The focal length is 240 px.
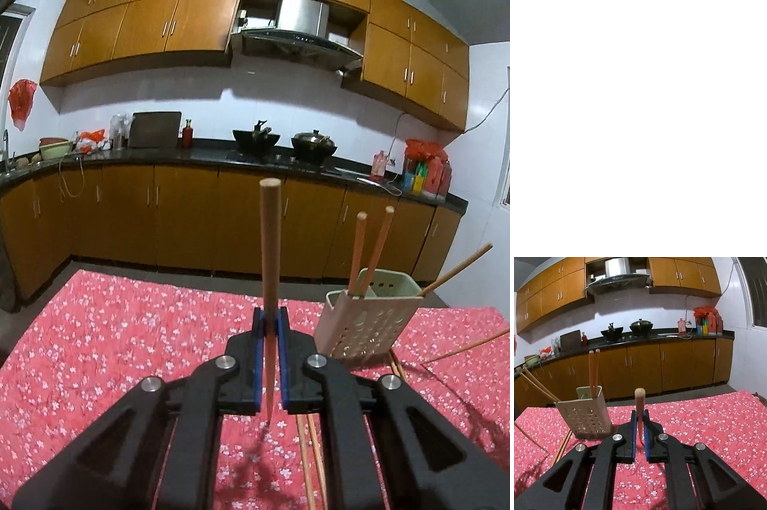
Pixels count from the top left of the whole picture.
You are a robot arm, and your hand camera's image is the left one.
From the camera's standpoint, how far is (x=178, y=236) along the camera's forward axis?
1427 mm

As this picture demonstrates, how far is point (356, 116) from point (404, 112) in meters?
0.52

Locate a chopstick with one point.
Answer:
[269,251]

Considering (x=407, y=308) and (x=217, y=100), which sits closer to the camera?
(x=407, y=308)

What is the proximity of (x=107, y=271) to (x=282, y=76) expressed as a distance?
6.236 ft

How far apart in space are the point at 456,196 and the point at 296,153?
1456 millimetres

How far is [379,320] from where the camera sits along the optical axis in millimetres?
271

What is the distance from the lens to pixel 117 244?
1427 millimetres

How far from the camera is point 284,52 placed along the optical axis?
1.22 m

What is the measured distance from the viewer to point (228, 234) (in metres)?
1.44

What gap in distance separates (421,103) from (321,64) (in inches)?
31.99

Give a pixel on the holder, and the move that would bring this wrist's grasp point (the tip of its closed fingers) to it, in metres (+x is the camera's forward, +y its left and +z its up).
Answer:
(369, 318), offset (0.138, -0.133, -0.044)

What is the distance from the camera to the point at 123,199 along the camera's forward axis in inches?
50.70

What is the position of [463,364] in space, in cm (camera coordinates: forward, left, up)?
(30.7, -41.2, -22.1)

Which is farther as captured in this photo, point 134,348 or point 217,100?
point 217,100

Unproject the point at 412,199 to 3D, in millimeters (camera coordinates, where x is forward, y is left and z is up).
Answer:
(1364, -1074, 382)

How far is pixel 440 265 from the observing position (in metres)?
1.64

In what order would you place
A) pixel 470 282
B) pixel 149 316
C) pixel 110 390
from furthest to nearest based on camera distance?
1. pixel 470 282
2. pixel 149 316
3. pixel 110 390

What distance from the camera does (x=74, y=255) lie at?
1455 mm
